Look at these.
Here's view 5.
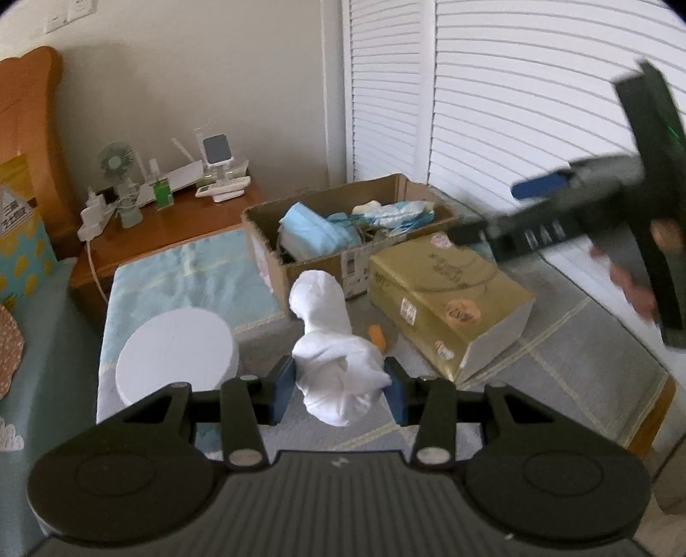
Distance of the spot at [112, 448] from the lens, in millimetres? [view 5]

51 mm

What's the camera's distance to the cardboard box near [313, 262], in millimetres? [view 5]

281 mm

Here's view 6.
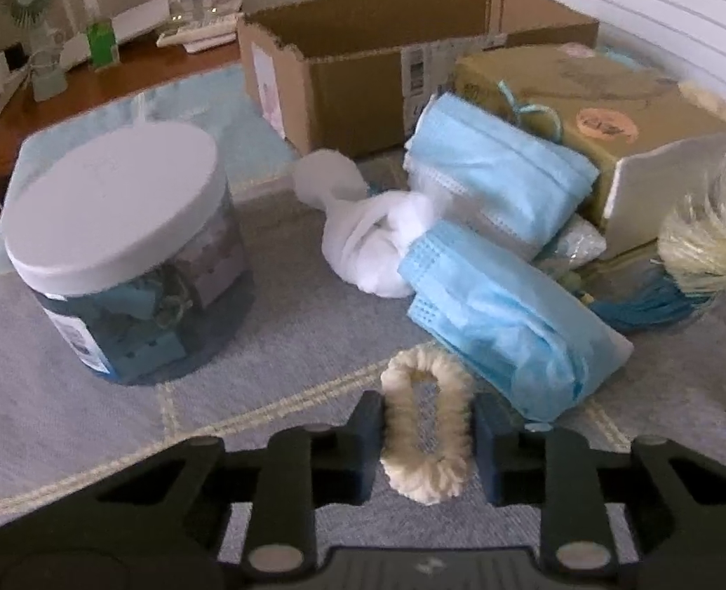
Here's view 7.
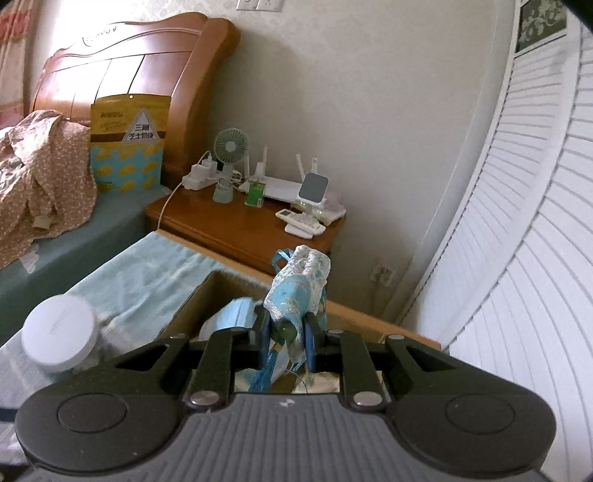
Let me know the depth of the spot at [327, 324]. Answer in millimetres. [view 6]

224 mm

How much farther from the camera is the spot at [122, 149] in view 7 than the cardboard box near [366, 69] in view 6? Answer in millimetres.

410 mm

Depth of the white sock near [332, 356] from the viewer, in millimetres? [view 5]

146 mm

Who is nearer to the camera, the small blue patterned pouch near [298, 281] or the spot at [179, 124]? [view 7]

The small blue patterned pouch near [298, 281]

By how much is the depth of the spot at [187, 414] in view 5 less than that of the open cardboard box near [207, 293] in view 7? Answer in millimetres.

251 mm

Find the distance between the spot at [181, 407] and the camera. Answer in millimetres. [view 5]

75 mm

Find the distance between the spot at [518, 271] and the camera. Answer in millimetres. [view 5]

355 mm

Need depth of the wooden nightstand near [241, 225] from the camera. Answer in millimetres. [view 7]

692 mm

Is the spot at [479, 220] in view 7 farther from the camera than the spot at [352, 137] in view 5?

No

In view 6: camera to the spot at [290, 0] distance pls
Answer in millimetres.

906 mm

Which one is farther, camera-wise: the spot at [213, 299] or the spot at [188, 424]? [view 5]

The spot at [213, 299]

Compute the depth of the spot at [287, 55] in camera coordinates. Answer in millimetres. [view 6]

264 mm

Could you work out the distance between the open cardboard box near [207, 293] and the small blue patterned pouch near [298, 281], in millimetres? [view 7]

210 mm

